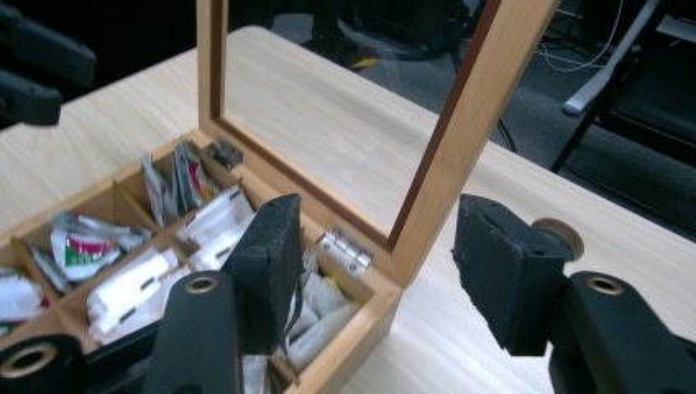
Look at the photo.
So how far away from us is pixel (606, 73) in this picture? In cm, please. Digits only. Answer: 158.6
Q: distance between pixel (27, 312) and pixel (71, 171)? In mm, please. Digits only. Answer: 220
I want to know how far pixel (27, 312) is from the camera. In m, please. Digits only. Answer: 0.213
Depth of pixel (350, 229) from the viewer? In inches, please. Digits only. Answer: 9.3
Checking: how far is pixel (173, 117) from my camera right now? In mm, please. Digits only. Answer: 439
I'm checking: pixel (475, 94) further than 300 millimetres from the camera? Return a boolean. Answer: False
